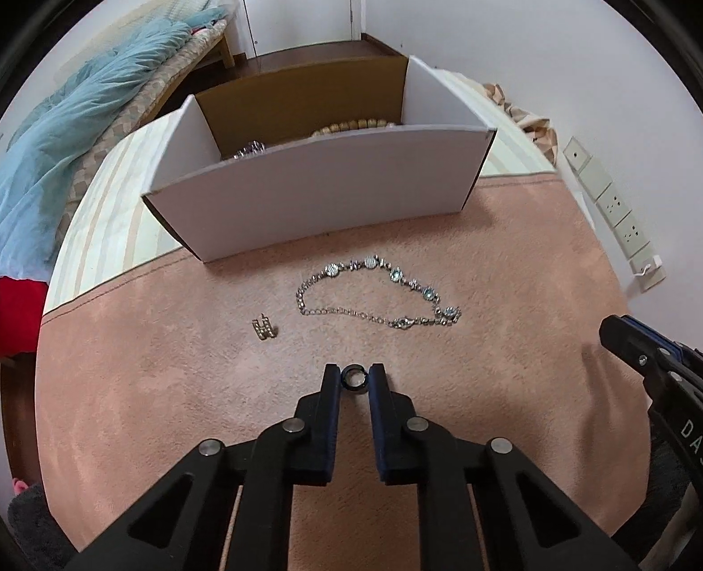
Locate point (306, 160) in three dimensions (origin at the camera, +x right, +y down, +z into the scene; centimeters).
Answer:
(-2.0, -5.6, 11.4)

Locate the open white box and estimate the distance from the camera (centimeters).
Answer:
[314,194], 13.5 centimeters

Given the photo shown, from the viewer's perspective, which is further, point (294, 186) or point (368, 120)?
point (368, 120)

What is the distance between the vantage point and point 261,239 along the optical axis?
0.159 m

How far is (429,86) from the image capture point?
0.498 ft

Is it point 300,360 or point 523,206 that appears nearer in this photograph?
point 300,360

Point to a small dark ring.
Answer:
[353,377]

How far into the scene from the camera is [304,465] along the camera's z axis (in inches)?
2.36

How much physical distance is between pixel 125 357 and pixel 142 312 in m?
0.035

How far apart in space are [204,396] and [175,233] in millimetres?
93

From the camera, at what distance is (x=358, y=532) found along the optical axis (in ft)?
0.313

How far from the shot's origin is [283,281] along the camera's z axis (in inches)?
6.14

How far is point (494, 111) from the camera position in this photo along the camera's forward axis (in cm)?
24.8

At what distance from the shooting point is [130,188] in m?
0.211

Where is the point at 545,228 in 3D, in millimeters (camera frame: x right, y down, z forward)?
(150, -46, 171)

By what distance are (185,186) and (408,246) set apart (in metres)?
0.128

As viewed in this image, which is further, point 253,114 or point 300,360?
point 253,114

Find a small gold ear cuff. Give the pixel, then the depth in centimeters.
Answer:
(265, 328), 14.2 centimeters

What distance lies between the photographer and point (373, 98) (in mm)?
195

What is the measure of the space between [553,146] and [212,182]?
0.750m
